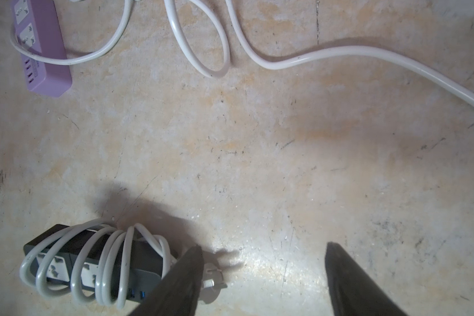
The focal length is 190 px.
<question>In a re-render with exponential distance fog, which would show weaker contrast, the purple power strip at pixel column 48, row 79 or the black power strip at pixel column 145, row 266?</question>
<answer>The purple power strip.</answer>
<question>Turning the photo upside down by spinning it 180 degrees, on which side would the black power strip at pixel column 145, row 266 appear, right or left?</question>
<answer>Right.</answer>
<question>To approach the black power strip at pixel column 145, row 266 from its side facing away from the gripper, should you come in from the right or left, in the camera's view?</question>
<answer>Left.</answer>
<question>Under the convention that brightness falls off with distance from the lens in a depth image, which object shows up more brightly, the purple power strip at pixel column 48, row 79 or the black power strip at pixel column 145, row 266?</question>
<answer>The black power strip.</answer>
<question>Is the horizontal gap from the purple power strip at pixel column 48, row 79 to the left edge bigger than half the image width?</question>
<answer>No.</answer>
<question>In the camera image, with column numbers increasing leftward, does the purple power strip at pixel column 48, row 79 have a larger or smaller column number than the gripper?</question>
<answer>Larger.</answer>
